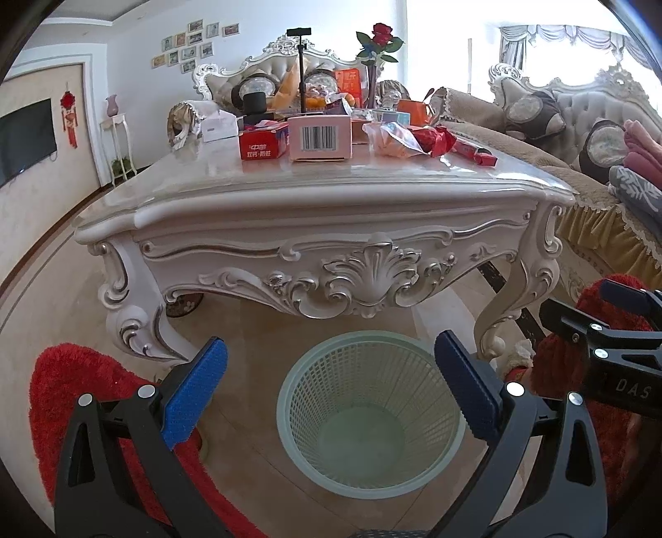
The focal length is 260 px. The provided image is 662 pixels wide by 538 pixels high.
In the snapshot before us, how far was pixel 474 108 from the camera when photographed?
1232 mm

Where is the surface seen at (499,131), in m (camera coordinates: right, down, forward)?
(1.150, -0.933, 1.260)

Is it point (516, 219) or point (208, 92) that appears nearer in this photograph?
point (516, 219)

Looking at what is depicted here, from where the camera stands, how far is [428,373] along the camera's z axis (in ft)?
1.144

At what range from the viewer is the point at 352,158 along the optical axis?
24.7 centimetres

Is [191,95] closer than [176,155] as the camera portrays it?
No

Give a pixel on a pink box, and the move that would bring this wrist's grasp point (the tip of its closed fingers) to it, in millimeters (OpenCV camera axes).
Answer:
(320, 137), offset (-10, -161, 91)

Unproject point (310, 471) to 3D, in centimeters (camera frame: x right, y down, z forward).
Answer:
(-2.2, 23.1, 22.0)

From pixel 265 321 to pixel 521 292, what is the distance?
2.114 ft

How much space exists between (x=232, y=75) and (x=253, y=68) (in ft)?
0.669

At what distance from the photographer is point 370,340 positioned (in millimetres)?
381

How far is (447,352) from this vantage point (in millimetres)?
96

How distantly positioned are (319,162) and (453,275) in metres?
0.255

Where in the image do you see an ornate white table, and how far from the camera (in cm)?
(323,199), 21.7 cm

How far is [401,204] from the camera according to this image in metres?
0.246

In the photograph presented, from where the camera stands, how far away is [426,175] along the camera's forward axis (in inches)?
8.91

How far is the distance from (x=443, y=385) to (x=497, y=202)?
27.1 cm

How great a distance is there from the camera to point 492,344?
51.7 centimetres

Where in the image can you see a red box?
(263,143)

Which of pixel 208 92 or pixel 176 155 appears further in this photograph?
pixel 208 92

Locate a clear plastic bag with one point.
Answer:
(391,137)
